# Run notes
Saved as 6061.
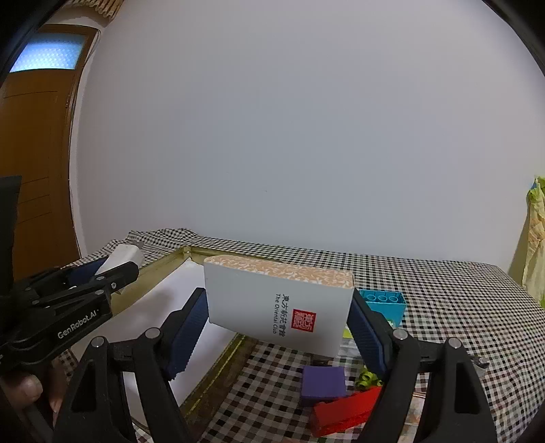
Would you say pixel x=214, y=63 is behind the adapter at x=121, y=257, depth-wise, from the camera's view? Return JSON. {"estimate": true}
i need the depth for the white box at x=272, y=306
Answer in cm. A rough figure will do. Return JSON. {"estimate_cm": 10}
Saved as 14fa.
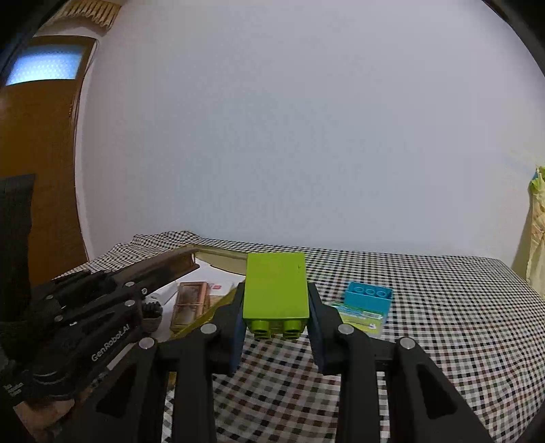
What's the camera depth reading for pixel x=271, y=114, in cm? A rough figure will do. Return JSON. {"estimate_cm": 47}
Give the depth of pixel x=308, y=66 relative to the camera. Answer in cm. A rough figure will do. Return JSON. {"estimate_cm": 39}
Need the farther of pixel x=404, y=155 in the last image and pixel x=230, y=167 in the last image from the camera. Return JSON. {"estimate": "pixel x=230, y=167 in the last image"}
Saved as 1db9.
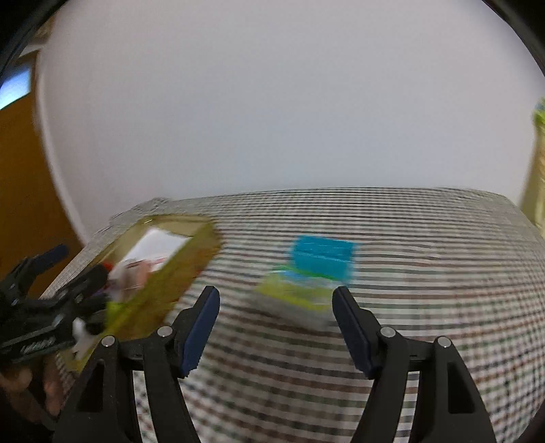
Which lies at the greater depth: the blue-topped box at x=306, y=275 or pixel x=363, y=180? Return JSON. {"estimate": "pixel x=363, y=180"}
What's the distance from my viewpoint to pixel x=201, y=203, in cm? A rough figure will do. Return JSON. {"estimate_cm": 54}
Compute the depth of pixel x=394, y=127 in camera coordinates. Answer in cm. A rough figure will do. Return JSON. {"estimate_cm": 33}
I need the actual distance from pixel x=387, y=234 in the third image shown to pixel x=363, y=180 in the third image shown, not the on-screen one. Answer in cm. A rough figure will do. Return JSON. {"estimate_cm": 17}
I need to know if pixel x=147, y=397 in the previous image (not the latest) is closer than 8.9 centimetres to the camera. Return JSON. {"estimate": true}
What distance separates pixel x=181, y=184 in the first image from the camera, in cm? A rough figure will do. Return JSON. {"estimate_cm": 64}
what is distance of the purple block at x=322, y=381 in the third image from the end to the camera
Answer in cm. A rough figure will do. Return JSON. {"estimate_cm": 15}
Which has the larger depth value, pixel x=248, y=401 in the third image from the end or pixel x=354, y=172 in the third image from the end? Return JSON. {"estimate": "pixel x=354, y=172 in the third image from the end"}
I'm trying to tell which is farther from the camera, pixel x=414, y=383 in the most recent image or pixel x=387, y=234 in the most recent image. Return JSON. {"estimate": "pixel x=387, y=234 in the most recent image"}
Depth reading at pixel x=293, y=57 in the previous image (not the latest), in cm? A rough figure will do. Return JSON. {"estimate_cm": 39}
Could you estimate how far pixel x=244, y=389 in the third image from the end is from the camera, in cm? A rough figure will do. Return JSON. {"estimate_cm": 17}
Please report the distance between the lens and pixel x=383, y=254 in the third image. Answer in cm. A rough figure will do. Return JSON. {"estimate_cm": 25}
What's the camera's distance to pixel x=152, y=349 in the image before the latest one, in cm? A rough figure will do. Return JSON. {"estimate_cm": 6}
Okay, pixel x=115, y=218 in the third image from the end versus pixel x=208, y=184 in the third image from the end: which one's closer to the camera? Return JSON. {"estimate": "pixel x=208, y=184 in the third image from the end"}
